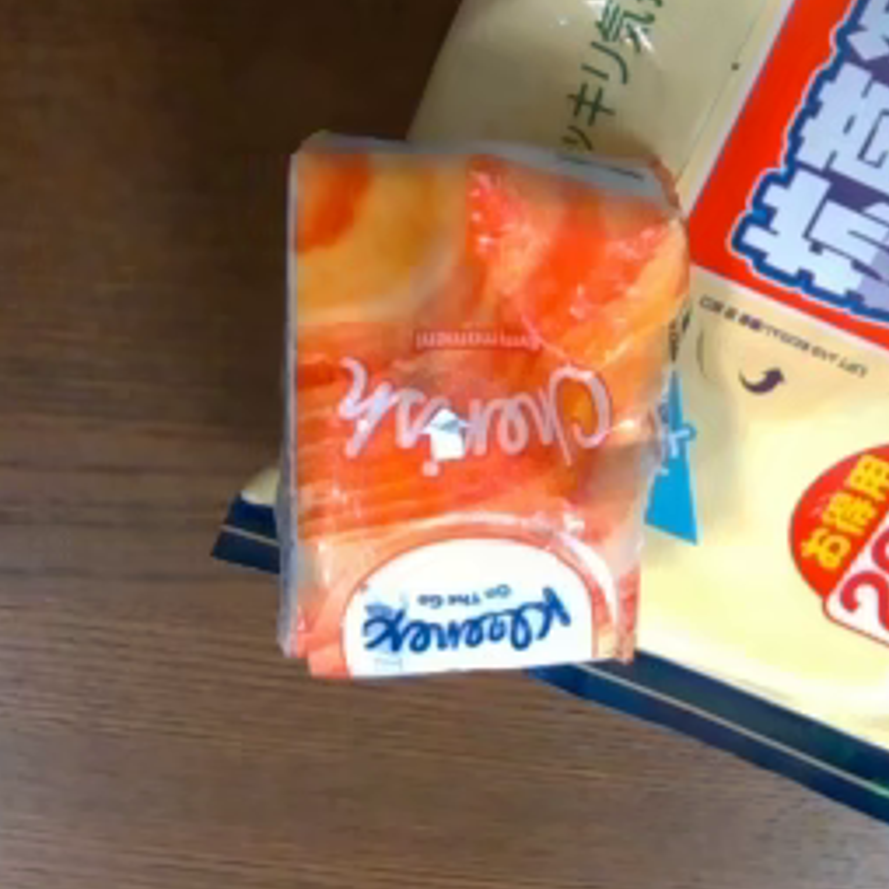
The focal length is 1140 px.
* **length of the small orange packet:** 2.8 in.
* **the small orange packet aperture needed:** 2.0 in.
* **the small orange packet camera distance:** 5.8 in.
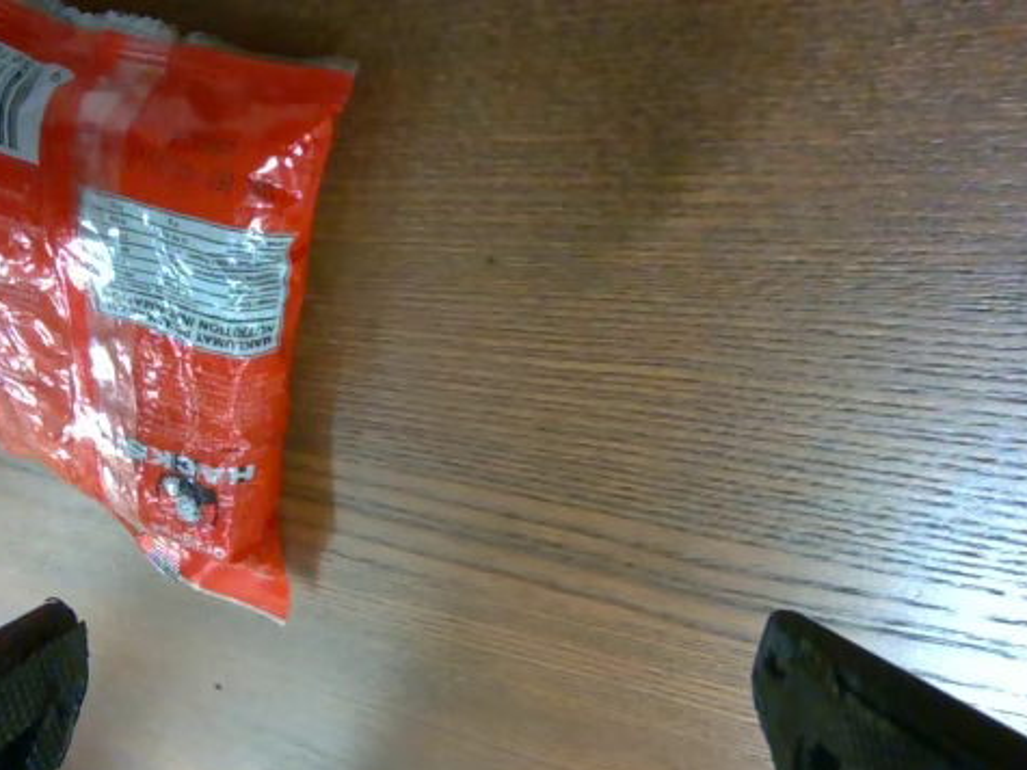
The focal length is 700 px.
* **length of the white nutrition label located at <191, 271>:** 1.6 in.
* **the red snack bag camera distance:** 5.3 in.
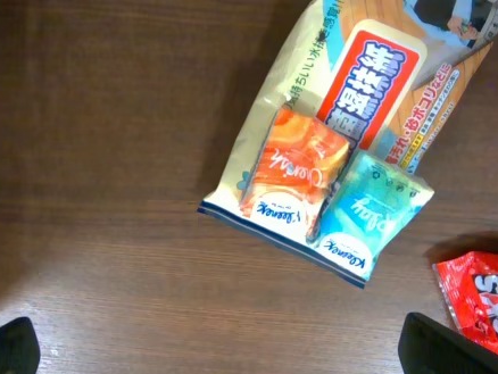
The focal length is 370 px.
* **length of the packet located at <381, 198>:** 2.8 in.
* **the packet located at <381, 198> camera distance:** 9.0 in.
